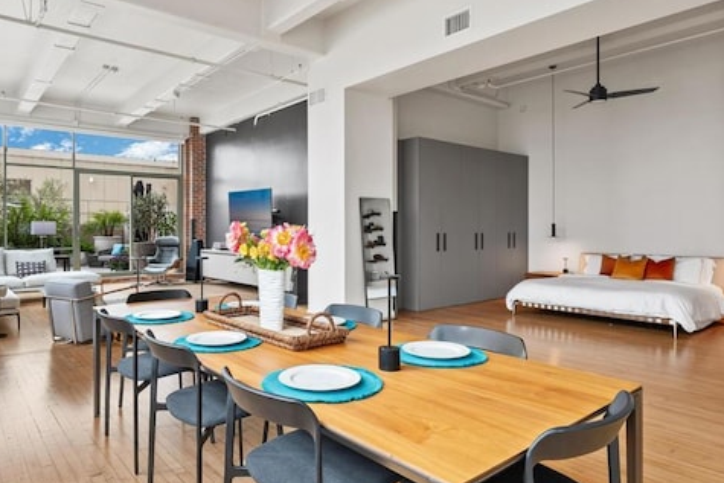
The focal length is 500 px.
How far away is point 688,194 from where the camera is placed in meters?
7.53

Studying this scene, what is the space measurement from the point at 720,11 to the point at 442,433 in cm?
664

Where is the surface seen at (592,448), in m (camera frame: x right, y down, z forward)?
(0.57, 0.51, 1.32)

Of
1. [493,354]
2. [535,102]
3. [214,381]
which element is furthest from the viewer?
[535,102]

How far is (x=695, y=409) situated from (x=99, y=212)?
990cm

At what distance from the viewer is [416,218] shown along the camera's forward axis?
713 cm

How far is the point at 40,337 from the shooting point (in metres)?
5.20

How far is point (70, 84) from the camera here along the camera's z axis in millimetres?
8028

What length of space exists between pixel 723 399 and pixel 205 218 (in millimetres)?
9512

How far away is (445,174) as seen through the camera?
7.52 metres

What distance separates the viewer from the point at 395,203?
661 centimetres

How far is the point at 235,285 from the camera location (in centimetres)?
998

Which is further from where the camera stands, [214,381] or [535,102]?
[535,102]

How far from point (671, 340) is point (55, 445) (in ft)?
19.1

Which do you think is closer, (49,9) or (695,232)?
(49,9)

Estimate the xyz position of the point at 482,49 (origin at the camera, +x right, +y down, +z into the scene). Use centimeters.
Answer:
(110, -180, 477)

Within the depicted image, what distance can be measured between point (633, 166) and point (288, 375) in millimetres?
7834

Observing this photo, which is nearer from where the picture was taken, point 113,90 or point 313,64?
point 313,64

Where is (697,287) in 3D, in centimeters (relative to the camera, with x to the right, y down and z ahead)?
(405, 55, 657)

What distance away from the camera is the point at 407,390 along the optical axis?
161 centimetres

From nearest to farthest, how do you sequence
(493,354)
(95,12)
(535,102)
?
(493,354)
(95,12)
(535,102)

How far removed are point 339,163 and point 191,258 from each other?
5.34m

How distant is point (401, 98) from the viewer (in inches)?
297
